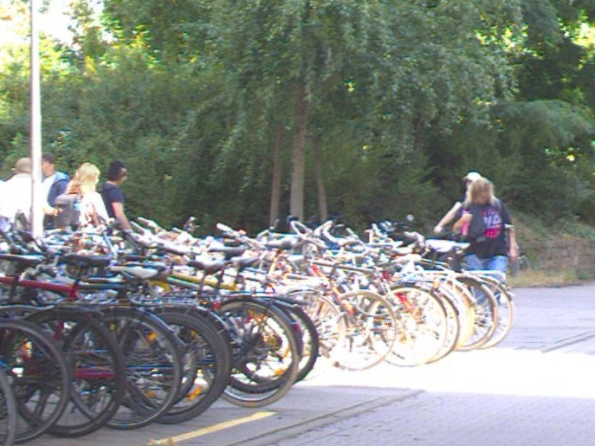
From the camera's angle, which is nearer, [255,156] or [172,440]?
[172,440]

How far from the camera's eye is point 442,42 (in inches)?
1710

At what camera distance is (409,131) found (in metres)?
43.2

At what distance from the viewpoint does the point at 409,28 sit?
41.8 m

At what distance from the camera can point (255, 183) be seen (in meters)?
46.2

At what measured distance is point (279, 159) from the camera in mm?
46592

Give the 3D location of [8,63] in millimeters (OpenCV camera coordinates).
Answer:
(-4553, -2496, 46856)

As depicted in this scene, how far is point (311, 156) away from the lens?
155 feet

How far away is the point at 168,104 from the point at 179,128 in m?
0.51

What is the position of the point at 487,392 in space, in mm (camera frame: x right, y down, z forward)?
(1374, 1221, 21537)

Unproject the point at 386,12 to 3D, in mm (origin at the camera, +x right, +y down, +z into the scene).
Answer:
(1253, -2928, 41551)

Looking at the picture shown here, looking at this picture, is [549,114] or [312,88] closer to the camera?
[312,88]

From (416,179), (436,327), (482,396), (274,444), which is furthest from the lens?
(416,179)

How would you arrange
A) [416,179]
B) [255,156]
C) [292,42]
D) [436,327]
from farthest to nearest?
[416,179], [255,156], [292,42], [436,327]

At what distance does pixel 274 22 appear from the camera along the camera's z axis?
43.1m

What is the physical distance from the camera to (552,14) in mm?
50959

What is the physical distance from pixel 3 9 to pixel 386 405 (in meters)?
37.0

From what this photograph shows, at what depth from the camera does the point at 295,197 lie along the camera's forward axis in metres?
45.4

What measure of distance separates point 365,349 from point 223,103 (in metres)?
22.6

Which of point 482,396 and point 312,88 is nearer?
point 482,396

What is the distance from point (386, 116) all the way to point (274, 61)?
1.86 meters

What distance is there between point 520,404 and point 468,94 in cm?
2544

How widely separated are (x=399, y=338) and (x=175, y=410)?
798 cm
